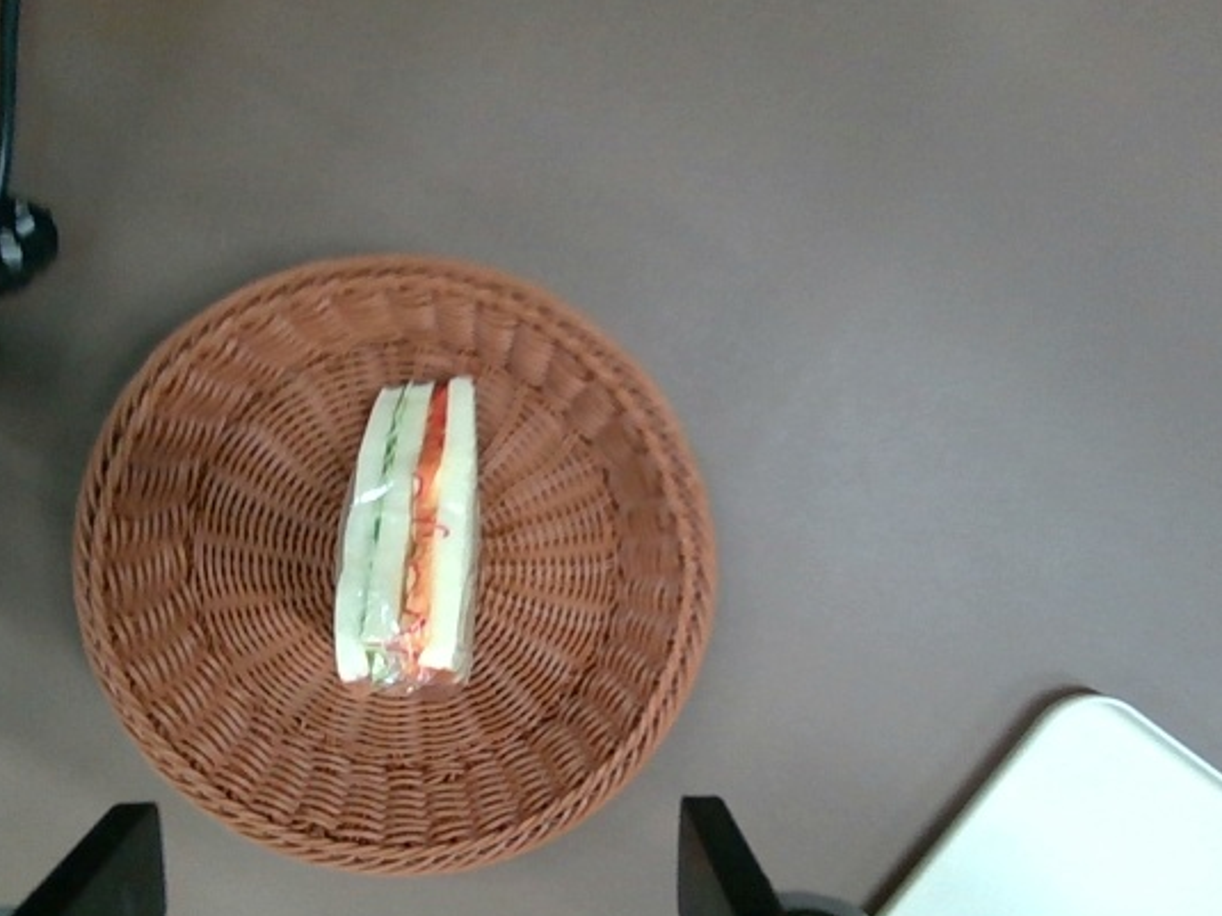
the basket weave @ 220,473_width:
11 inches
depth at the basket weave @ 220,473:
17 inches
